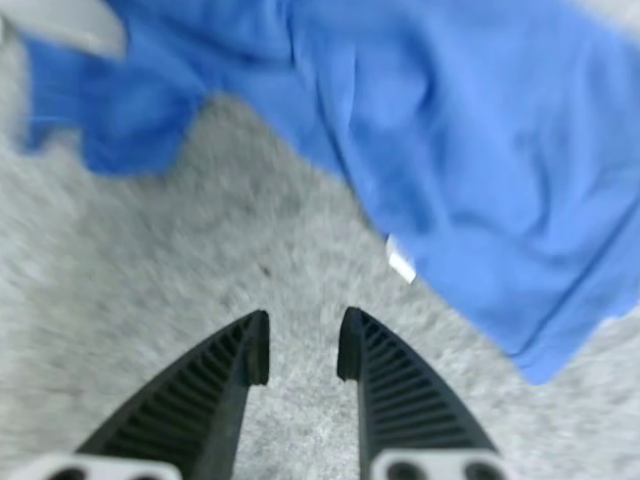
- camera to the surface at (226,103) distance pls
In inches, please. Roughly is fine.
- About 9 inches
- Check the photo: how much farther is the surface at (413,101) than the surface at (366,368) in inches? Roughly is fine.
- About 5 inches
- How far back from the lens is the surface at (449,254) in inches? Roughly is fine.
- About 8 inches
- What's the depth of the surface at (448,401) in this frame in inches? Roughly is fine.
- About 4 inches
